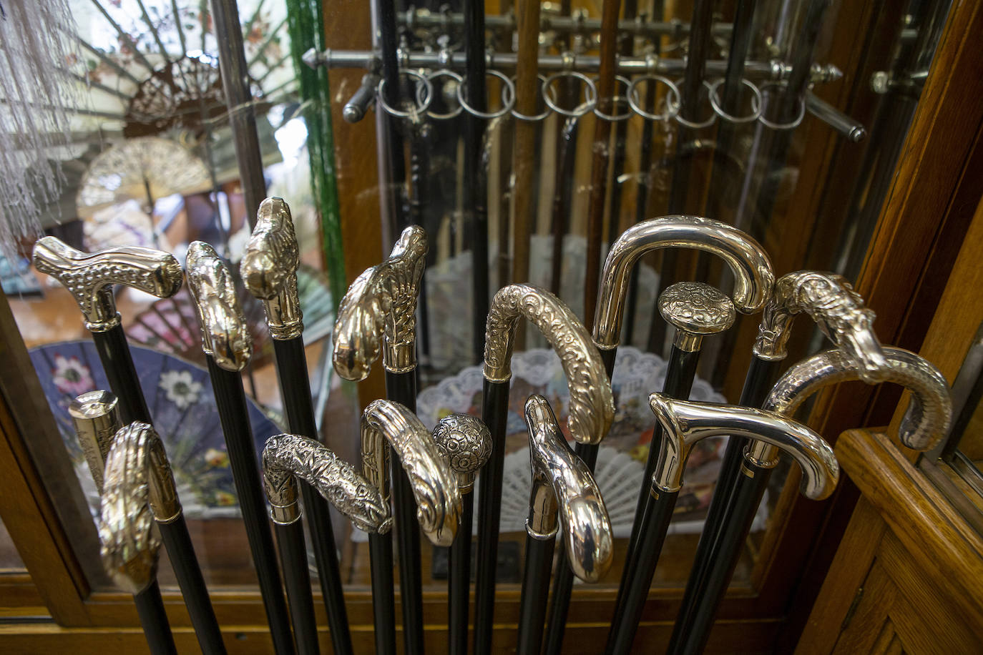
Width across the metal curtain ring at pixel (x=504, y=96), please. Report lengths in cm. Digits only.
5.7
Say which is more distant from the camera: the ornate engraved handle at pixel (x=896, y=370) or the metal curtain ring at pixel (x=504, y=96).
metal curtain ring
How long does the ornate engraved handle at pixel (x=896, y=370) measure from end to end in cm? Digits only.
11.2
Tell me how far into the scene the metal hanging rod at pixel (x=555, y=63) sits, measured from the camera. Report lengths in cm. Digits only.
85.4
